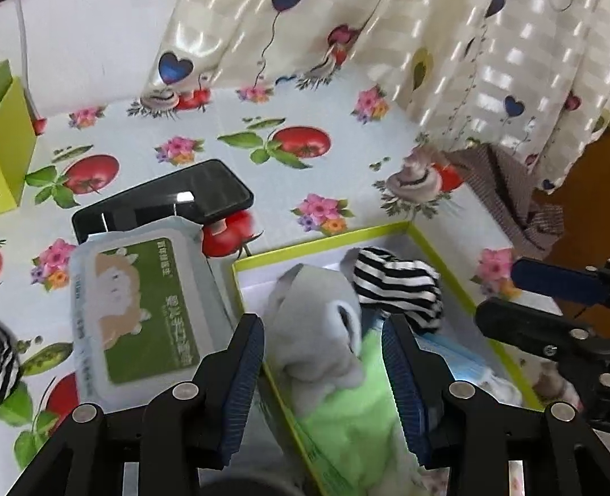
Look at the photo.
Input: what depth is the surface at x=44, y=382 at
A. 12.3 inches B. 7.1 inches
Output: B
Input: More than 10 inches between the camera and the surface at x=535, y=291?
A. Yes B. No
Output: B
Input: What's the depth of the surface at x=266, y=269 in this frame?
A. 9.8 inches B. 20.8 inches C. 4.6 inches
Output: A
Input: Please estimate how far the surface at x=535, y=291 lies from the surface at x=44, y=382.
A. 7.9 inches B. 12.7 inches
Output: B
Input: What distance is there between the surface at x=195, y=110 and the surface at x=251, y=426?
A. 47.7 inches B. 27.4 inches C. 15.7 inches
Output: C
